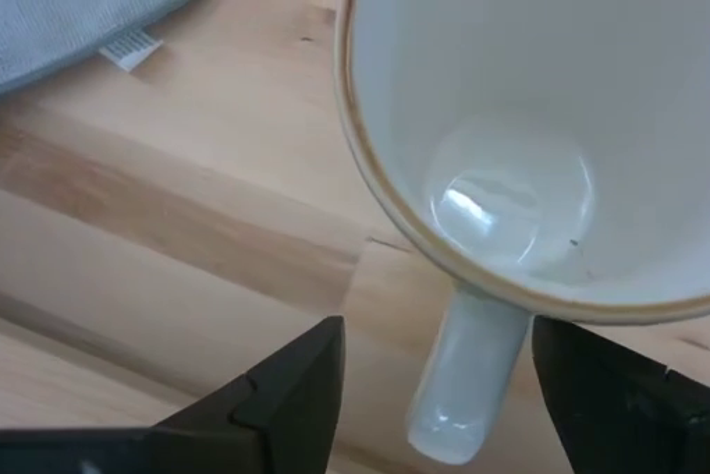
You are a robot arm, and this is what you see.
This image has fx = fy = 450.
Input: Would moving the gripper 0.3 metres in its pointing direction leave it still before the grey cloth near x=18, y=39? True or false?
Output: false
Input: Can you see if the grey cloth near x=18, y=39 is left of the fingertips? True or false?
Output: true
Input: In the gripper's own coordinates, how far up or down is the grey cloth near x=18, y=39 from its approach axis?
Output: 0.075 metres up
